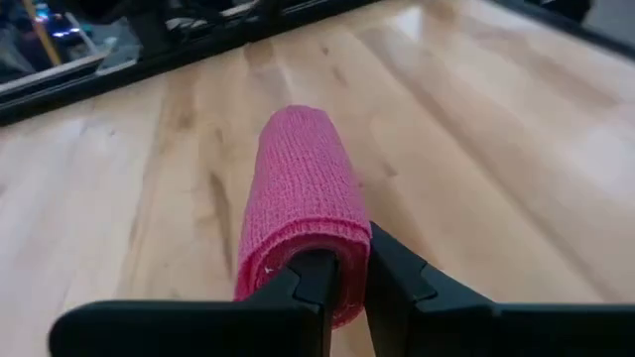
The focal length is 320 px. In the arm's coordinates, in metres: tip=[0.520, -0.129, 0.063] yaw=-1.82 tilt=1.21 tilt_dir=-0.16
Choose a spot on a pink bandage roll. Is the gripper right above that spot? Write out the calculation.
Pink bandage roll: at (305, 214)
Going straight down, the gripper lands at: (349, 237)
Offset right in the image: about -0.009 m
Offset up in the image: about -0.010 m (measured parallel to the ground, though from here the point appears above the landing spot)
Image right, in the arm's axes = (cos(yaw), sin(yaw)) = (cos(-1.82), sin(-1.82)) = (-0.247, -0.969)
Image up, in the arm's axes = (-sin(yaw), cos(yaw)) = (0.969, -0.247)
Move = offset right * image right + offset up * image up = -0.009 * (-0.247, -0.969) + (-0.010) * (0.969, -0.247) = (-0.007, 0.011) m
Goal = tip + move = (0.520, -0.129) + (-0.007, 0.011) = (0.513, -0.118) m
Distance to move = sqrt((-0.007)^2 + 0.011^2) = 0.013 m
Lined up (within 0.02 m)? 0.013 < 0.02, so yes
